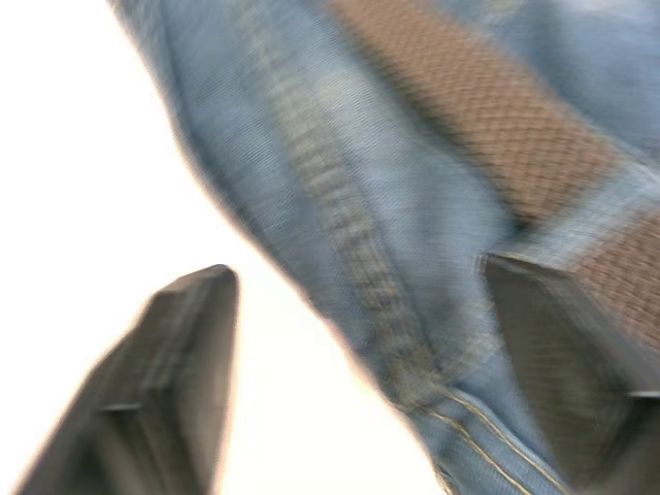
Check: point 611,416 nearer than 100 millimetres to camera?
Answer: yep
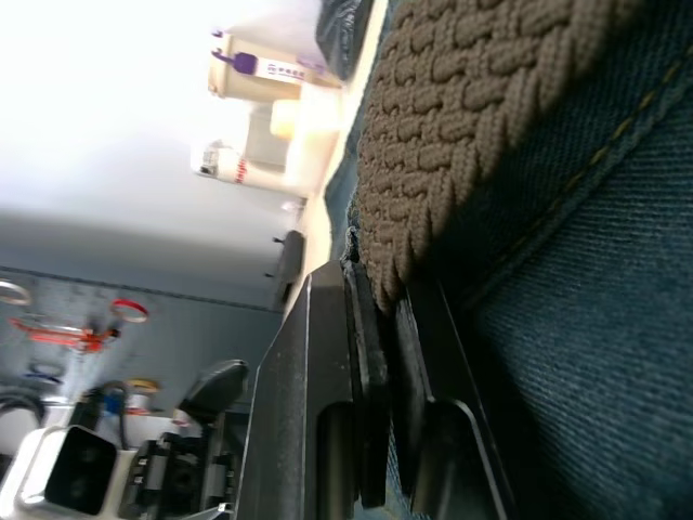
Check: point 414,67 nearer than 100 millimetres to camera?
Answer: yep
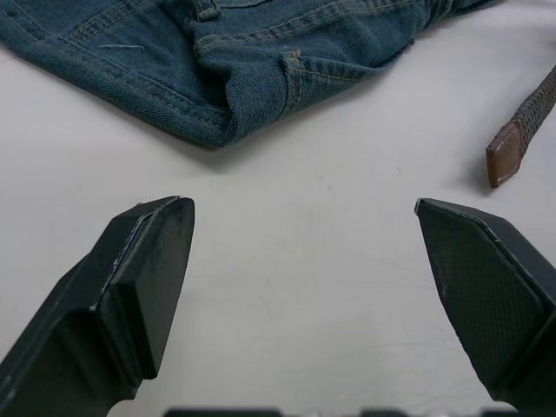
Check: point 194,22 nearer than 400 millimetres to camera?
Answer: yep
